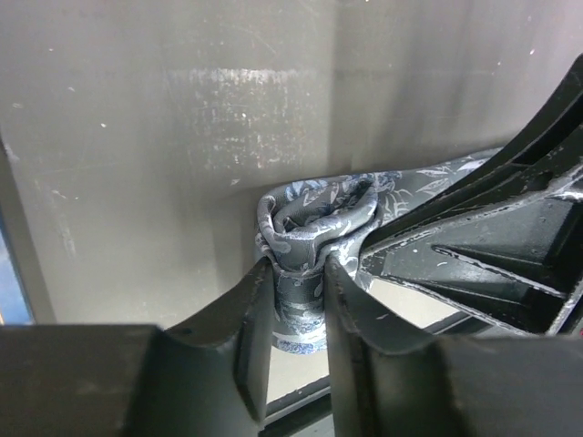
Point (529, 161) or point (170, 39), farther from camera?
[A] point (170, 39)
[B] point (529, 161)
B
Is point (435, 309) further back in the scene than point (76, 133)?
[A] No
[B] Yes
B
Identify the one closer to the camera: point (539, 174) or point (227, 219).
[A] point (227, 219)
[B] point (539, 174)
B
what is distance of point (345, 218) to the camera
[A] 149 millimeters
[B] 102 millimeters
A
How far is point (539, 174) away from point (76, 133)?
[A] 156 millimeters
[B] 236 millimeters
A
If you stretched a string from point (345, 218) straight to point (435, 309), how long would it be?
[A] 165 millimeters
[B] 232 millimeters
A
